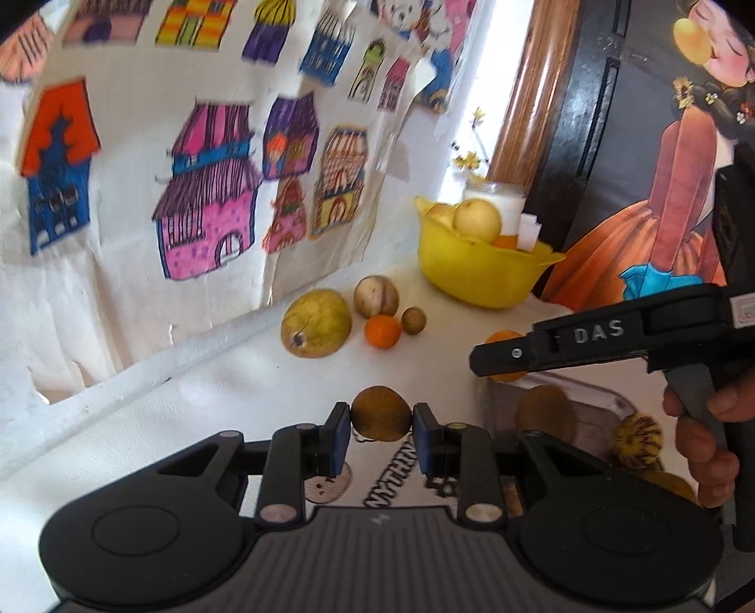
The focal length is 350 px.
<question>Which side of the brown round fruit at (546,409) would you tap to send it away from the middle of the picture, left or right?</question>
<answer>left</answer>
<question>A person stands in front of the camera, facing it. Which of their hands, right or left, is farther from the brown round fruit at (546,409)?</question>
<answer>right</answer>
